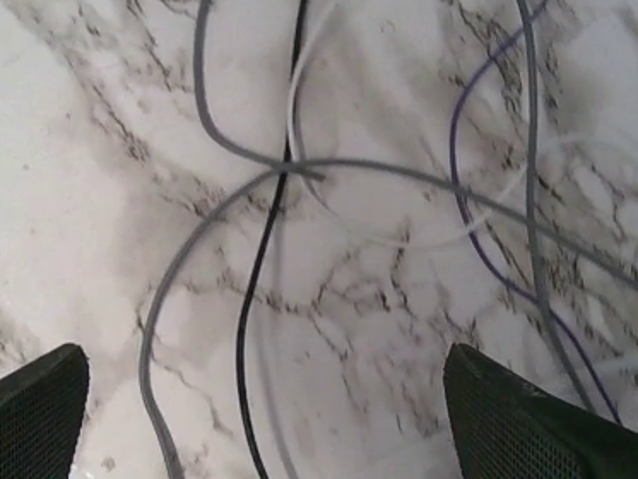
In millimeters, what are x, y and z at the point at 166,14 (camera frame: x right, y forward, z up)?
(-54, 239, 79)

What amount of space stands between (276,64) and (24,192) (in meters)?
0.099

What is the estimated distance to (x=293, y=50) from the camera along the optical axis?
0.245 m

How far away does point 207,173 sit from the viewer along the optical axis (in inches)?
9.30

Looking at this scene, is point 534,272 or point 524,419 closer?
point 524,419

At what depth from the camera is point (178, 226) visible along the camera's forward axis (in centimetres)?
23.3

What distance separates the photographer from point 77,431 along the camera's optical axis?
0.455 feet

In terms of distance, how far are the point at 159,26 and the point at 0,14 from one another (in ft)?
0.180

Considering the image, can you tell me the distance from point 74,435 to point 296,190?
0.416ft

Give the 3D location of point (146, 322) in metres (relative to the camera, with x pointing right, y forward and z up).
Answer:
(-0.060, 0.228, -0.029)

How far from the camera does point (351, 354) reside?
0.238m

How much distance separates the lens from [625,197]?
259mm

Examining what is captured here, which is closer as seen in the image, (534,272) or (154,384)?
(154,384)

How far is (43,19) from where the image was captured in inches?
9.17

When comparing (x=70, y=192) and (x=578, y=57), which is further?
(x=578, y=57)

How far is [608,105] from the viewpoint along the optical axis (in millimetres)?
261

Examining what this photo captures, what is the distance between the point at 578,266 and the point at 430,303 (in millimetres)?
58

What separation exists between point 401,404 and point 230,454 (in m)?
0.063

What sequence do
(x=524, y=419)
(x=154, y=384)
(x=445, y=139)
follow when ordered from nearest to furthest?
1. (x=524, y=419)
2. (x=154, y=384)
3. (x=445, y=139)

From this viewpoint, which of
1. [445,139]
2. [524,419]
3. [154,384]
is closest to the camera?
[524,419]

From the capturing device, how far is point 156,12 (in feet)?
0.784

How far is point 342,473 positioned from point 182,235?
101 mm

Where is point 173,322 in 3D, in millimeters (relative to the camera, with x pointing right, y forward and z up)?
(-51, 230, -29)
